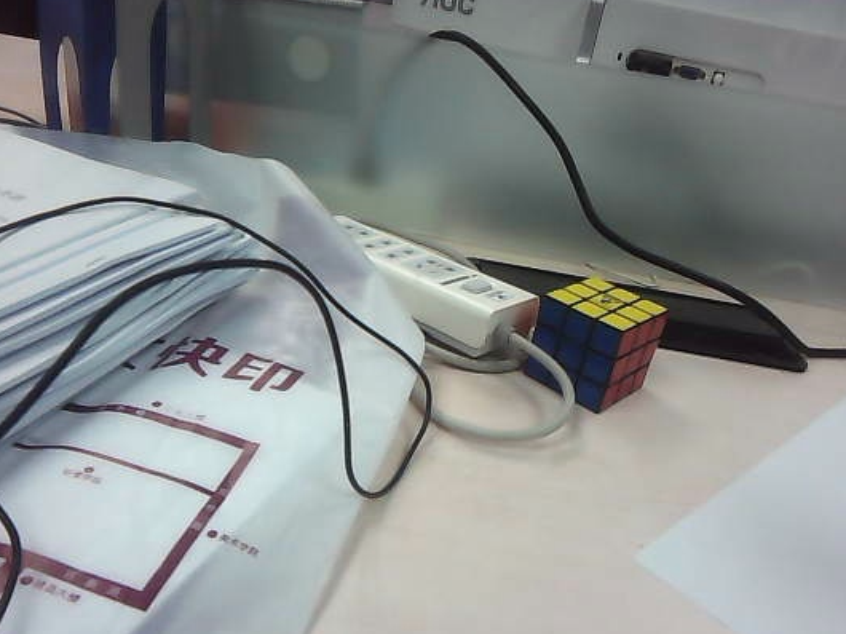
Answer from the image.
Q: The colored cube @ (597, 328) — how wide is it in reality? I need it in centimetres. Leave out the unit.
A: 7.4
